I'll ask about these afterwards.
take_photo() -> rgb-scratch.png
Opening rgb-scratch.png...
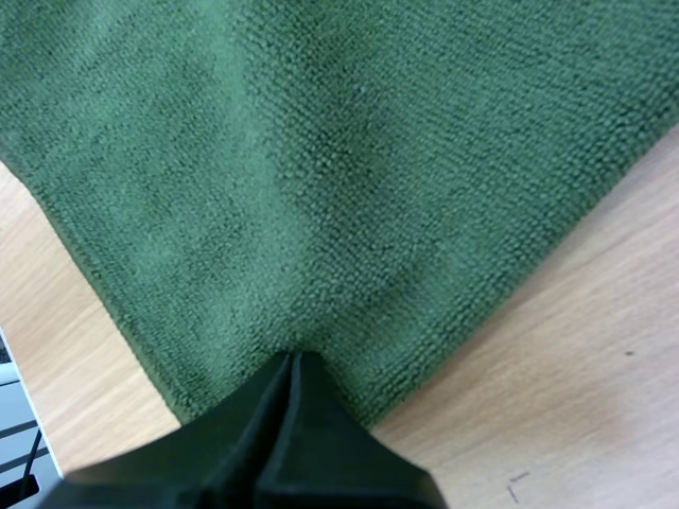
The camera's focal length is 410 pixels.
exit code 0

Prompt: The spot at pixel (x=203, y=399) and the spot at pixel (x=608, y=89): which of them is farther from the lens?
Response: spot at pixel (x=203, y=399)

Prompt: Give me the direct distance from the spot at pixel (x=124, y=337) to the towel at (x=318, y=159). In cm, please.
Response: 8.6

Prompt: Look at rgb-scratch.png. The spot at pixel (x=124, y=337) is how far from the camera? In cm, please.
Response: 13.2

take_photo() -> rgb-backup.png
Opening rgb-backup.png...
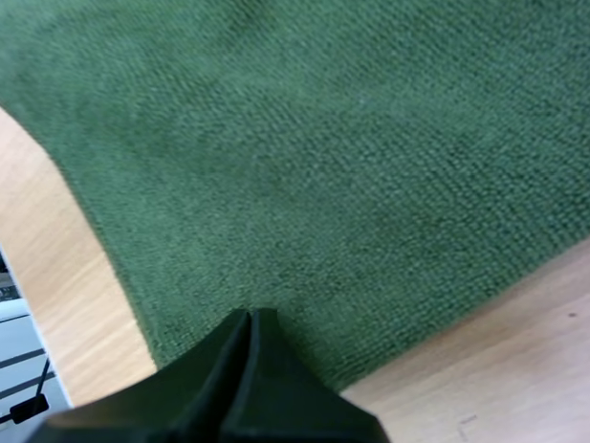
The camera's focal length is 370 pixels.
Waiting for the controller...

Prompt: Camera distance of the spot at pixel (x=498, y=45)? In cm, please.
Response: 9.5

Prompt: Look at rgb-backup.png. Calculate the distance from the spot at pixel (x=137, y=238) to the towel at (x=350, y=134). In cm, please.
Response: 8.5

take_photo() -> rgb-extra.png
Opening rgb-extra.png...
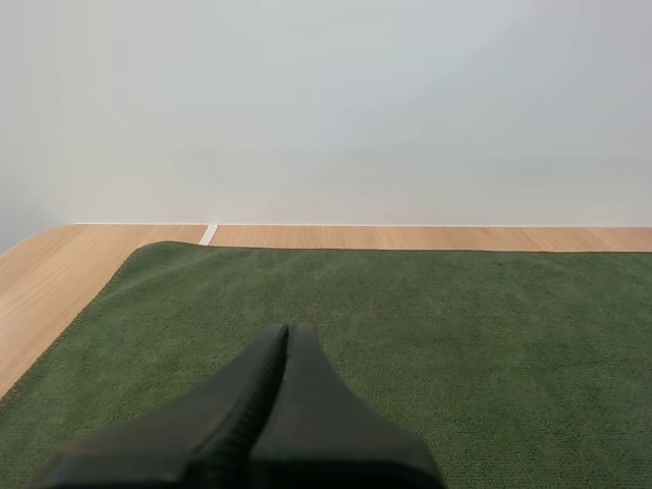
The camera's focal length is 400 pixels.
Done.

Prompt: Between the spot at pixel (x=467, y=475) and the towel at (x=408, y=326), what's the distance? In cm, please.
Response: 12.5

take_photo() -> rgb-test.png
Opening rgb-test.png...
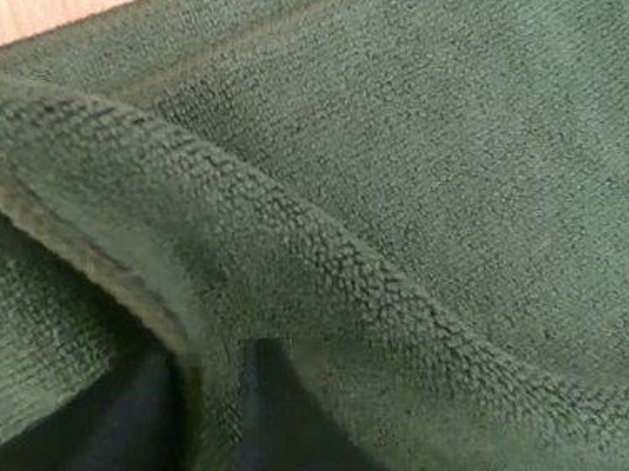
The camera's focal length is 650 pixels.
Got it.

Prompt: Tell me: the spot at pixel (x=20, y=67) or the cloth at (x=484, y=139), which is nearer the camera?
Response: spot at pixel (x=20, y=67)

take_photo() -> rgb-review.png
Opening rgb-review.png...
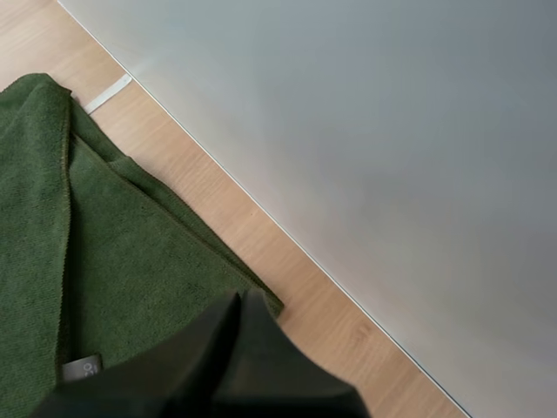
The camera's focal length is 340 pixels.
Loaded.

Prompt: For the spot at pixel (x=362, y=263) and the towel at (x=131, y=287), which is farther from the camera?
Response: towel at (x=131, y=287)

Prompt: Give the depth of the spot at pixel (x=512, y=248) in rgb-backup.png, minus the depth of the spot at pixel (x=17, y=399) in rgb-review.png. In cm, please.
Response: -16.8

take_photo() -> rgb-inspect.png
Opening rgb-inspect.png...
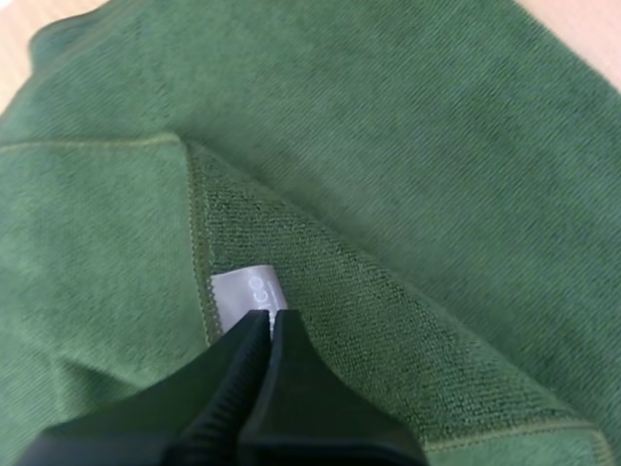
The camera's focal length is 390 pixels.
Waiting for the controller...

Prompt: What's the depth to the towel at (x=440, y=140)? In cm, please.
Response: 18.5

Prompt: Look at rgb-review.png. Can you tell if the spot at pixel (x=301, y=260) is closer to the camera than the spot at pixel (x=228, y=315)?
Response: Nope

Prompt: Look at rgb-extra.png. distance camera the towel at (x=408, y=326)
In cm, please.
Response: 33.0

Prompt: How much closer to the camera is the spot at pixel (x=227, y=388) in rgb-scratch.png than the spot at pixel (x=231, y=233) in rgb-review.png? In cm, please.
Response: 17.1

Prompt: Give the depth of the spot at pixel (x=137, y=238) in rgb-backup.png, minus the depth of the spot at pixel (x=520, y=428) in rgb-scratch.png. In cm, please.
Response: 3.2

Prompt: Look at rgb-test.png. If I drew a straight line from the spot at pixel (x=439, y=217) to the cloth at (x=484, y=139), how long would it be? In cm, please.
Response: 2.6

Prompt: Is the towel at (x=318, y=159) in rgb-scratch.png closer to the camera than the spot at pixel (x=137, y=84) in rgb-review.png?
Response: Yep

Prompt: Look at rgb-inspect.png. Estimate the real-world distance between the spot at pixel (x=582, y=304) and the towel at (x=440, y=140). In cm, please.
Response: 9.8

